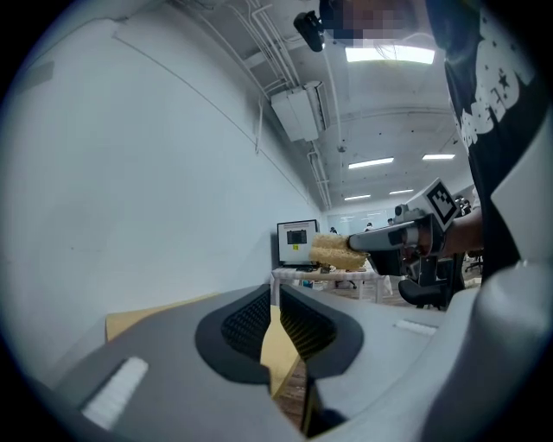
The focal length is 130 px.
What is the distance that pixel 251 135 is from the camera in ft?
4.30

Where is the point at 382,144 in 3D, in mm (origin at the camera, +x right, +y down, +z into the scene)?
(3050, -2196, 2776)

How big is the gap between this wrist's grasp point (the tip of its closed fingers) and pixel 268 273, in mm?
1284

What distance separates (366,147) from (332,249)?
4349 millimetres

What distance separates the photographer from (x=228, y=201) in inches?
36.73

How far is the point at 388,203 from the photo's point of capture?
14.526 feet

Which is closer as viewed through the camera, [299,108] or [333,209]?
[299,108]

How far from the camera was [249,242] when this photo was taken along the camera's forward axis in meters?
1.09

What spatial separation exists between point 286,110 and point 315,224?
5.418 ft

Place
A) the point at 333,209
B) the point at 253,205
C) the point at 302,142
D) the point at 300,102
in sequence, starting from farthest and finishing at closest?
the point at 333,209
the point at 302,142
the point at 300,102
the point at 253,205

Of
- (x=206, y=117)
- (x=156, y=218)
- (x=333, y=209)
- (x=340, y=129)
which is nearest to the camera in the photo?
(x=156, y=218)

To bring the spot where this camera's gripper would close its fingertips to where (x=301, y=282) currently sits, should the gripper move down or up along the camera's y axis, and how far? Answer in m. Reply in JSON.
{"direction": "down", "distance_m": 0.930}

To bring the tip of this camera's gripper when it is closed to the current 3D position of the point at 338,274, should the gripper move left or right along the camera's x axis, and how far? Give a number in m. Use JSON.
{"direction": "right", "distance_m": 0.503}

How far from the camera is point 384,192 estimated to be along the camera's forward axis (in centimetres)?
448.5

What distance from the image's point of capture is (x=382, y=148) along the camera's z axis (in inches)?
115.05

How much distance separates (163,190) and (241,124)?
107.7 centimetres

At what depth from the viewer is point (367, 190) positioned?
4.74 meters

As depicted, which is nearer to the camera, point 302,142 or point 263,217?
point 263,217

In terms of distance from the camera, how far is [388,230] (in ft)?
0.49

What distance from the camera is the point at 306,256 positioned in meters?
1.22

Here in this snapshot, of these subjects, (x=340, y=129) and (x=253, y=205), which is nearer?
(x=253, y=205)

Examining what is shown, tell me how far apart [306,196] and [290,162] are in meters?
1.11

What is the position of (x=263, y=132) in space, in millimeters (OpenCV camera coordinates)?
(-163, -1237, 1602)

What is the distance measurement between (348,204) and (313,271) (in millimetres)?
4959

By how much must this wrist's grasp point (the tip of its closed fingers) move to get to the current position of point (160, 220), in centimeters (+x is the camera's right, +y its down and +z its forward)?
(-55.5, -5.6, 38.9)

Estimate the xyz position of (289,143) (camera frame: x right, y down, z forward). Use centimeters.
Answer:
(31.7, -172.9, 263.7)

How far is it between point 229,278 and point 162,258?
1.538 ft
